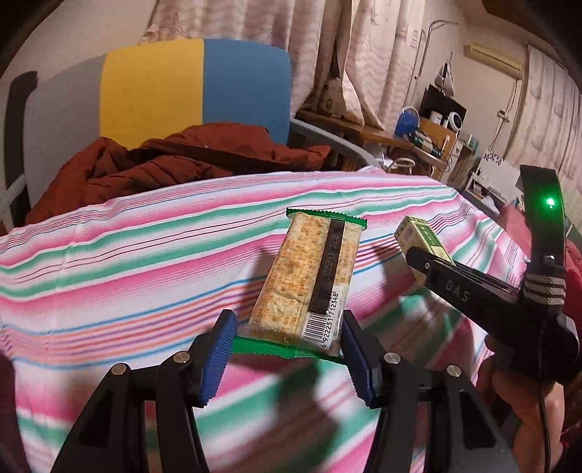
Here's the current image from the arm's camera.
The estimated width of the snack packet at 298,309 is 4.4 cm.
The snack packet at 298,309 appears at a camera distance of 10.7 cm.
